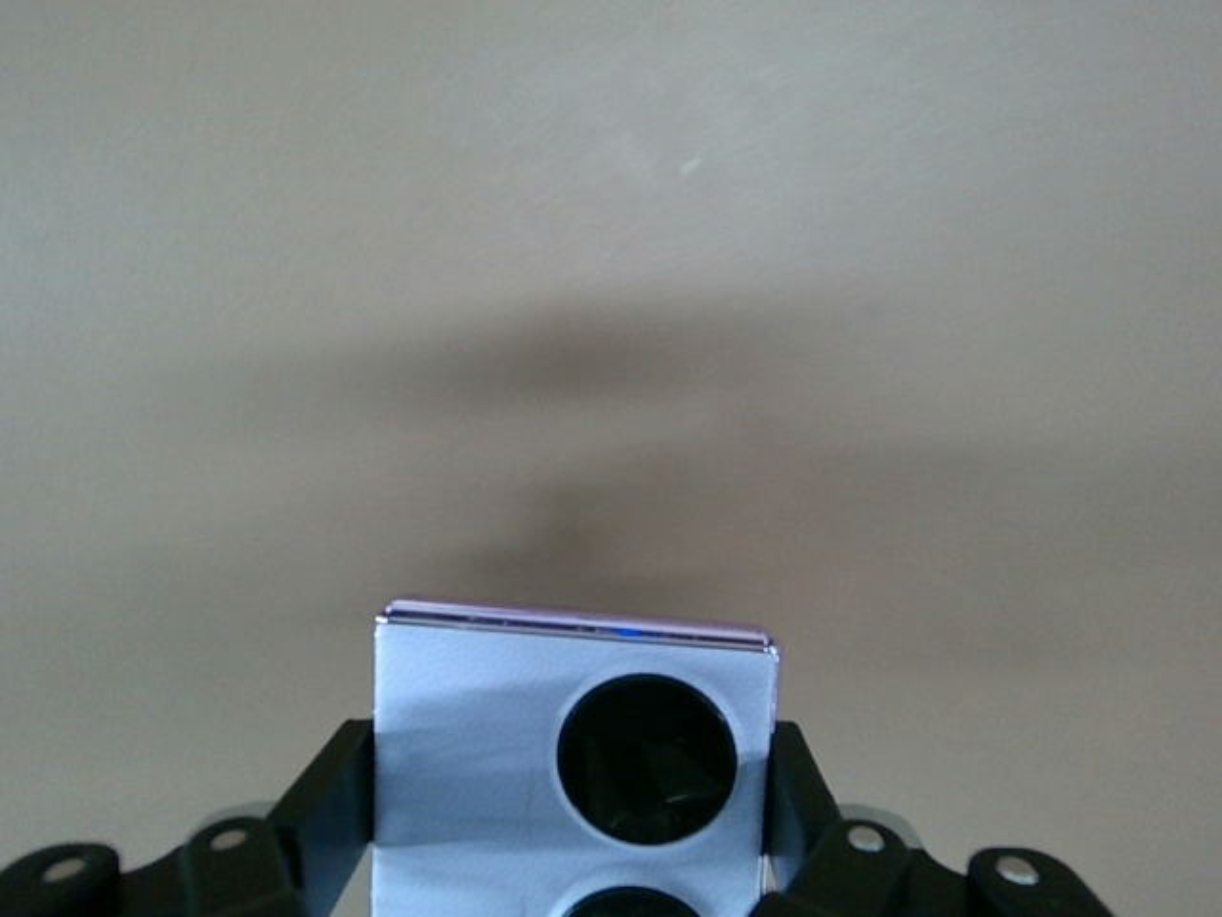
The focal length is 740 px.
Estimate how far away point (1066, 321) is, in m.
0.240
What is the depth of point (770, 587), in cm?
27.1
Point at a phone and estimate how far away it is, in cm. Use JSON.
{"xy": [569, 759], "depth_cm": 12.9}
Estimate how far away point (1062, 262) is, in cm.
23.5
